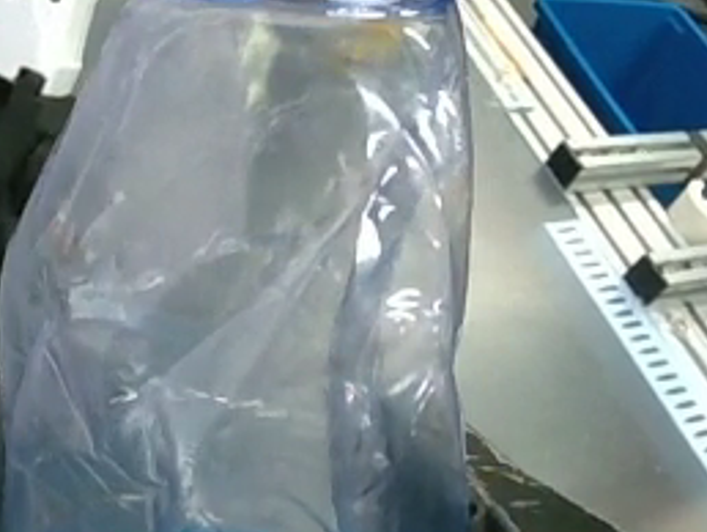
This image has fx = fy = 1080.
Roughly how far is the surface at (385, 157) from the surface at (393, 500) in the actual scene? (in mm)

31 mm

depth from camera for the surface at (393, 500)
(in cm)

10.0 cm

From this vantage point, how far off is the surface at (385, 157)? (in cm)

9.9 cm

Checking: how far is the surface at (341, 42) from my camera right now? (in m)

0.098 m

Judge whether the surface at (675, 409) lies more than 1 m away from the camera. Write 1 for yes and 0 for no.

0

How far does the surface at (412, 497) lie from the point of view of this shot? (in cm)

10.1 cm

